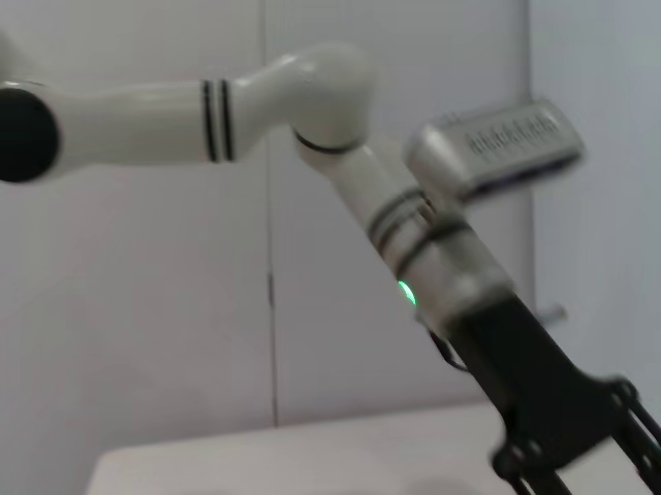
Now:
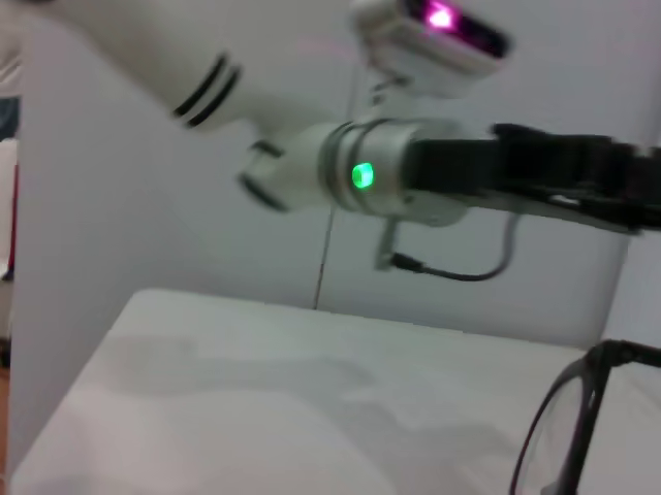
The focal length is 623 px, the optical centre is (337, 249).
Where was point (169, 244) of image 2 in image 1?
[132, 398]
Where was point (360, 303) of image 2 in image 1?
[325, 410]
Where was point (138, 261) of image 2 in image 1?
[105, 422]
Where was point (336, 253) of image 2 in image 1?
[291, 367]
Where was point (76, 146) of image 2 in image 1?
[29, 326]
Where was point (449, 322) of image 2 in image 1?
[410, 407]
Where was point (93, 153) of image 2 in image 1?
[46, 329]
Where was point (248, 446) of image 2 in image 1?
out of view
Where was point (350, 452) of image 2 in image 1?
out of view
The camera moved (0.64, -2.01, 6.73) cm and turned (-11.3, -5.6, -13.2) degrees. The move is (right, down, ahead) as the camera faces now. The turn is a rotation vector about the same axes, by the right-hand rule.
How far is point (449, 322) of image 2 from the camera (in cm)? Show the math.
Same point in image 1: (410, 407)
Lens distortion: small
Without the rotation = (410, 407) rotated by (11.3, 5.6, 13.2) degrees = (445, 302)
Parallax in y = 302 - 322 = -20 px
Pixels from centre = 302 - 249 = 53 px
Depth = (focal length * move down - pixels from centre * move ahead) / parallax = (623 * (-2.01) - 53 * 6.73) / (-20) = (-1252.23 - 356.69) / (-20) = -1608.92 / (-20) = 80.4 cm
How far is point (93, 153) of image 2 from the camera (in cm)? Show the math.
Same point in image 1: (46, 329)
Lens distortion: small
Without the rotation = (46, 329) rotated by (11.3, 5.6, 13.2) degrees = (120, 147)
Parallax in x = 120 - 93 = 27 px
Pixels from centre = 120 - 337 = -217 px
Depth = (focal length * move right - pixels from centre * move ahead) / parallax = (623 * 0.64 - (-217) * 6.73) / 27 = (398.72 - (-1460.41)) / 27 = 1859.13 / 27 = 68.9 cm
